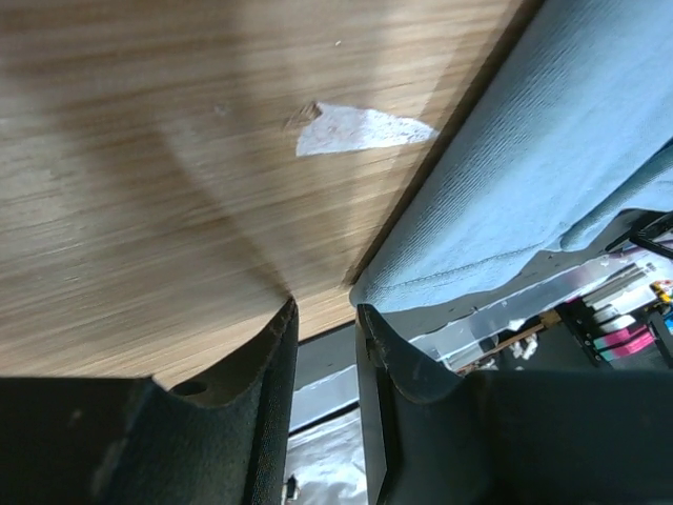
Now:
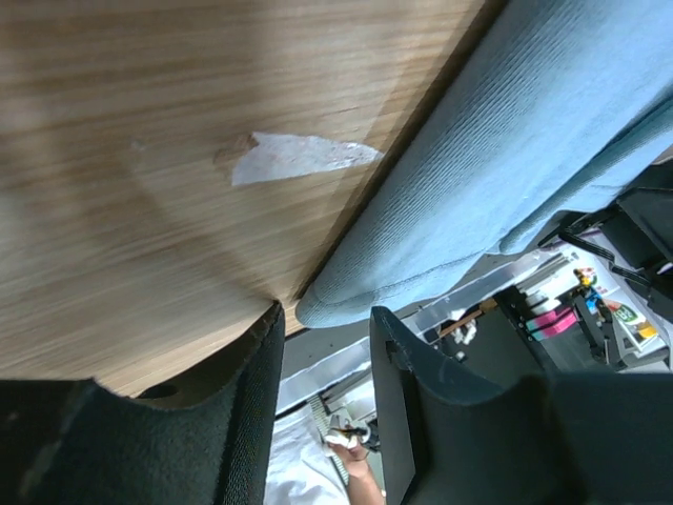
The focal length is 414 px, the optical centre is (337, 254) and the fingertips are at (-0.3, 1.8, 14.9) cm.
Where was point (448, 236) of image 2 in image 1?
[504, 224]
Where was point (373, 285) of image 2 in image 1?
[426, 271]
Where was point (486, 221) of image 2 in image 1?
[545, 211]
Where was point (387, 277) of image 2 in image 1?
[440, 263]
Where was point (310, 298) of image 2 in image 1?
[364, 281]
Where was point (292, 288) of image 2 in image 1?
[349, 271]
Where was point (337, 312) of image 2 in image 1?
[389, 298]
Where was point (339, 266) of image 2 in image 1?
[393, 247]
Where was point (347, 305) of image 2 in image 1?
[400, 290]
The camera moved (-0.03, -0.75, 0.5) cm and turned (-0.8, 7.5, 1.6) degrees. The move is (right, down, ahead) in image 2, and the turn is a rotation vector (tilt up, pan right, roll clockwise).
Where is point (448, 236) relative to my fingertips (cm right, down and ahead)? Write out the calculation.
Same point in image 1: (504, 224)
Lens distortion: small
Without the rotation = (504, 224) rotated by (0.8, -7.5, -1.6) degrees = (443, 216)
Disparity in y = 216 - 236 = -20 px
Pixels from centre = 216 - 254 = -38 px
Depth = (focal length × move down - pixels from centre × move ahead) / disparity = (414 × (-0.75) - (-38) × 0.5) / (-20) = (-310.5 - (-19)) / (-20) = -291.5 / (-20) = 14.6 cm
Right of the camera = (x - centre x) × depth / focal length = (448 - 337) × 14.6 / 414 = 3.9 cm
Down from the camera = (y - centre y) × depth / focal length = (236 - 254) × 14.6 / 414 = -0.6 cm
Offset = (right, down, depth) - fingertips = (3.9, -0.6, 14.6) - (-0.3, 1.8, 14.9) = (4.2, -2.4, -0.3) cm
Would closing now pinch that exact spot? no
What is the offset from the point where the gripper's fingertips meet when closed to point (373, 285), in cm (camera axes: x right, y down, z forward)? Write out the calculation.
Same point in image 1: (426, 271)
Lens distortion: small
Without the rotation = (426, 271) rotated by (0.8, -7.5, -1.6) degrees = (371, 263)
Disparity in y = 263 - 285 = -22 px
Pixels from centre = 263 - 254 = 9 px
Depth = (focal length × move down - pixels from centre × move ahead) / disparity = (414 × (-0.75) - 9 × 0.5) / (-22) = (-310.5 - 4.5) / (-22) = -315 / (-22) = 14.3 cm
Right of the camera = (x - centre x) × depth / focal length = (373 - 337) × 14.3 / 414 = 1.2 cm
Down from the camera = (y - centre y) × depth / focal length = (285 - 254) × 14.3 / 414 = 1.1 cm
Offset = (right, down, depth) - fingertips = (1.2, 1.1, 14.3) - (-0.3, 1.8, 14.9) = (1.5, -0.7, -0.6) cm
Would closing now pinch that exact spot? yes
